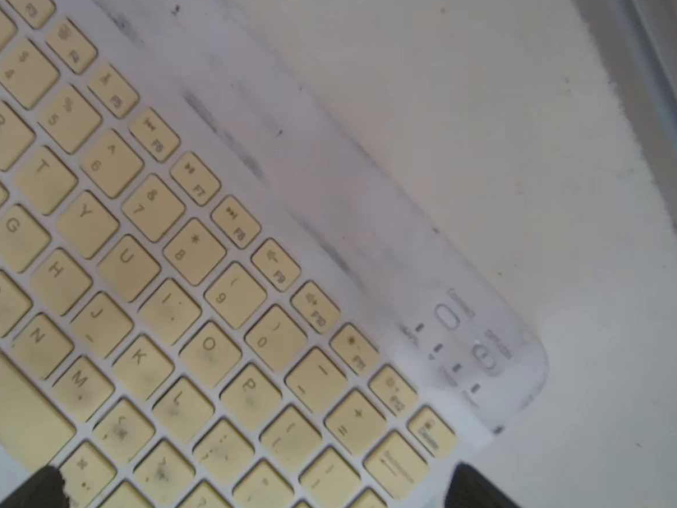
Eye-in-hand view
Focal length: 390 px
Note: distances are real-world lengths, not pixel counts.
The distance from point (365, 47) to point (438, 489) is 13.5 centimetres.
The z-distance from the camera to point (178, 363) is 11.5 centimetres.
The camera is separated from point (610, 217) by 14.8 centimetres.
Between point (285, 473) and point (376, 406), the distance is 3.6 centimetres.
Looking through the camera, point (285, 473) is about 12.3 centimetres away.
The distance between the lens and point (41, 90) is 10.3 centimetres.
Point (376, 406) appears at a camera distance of 13.0 centimetres.
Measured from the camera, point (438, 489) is 13.5 centimetres away.
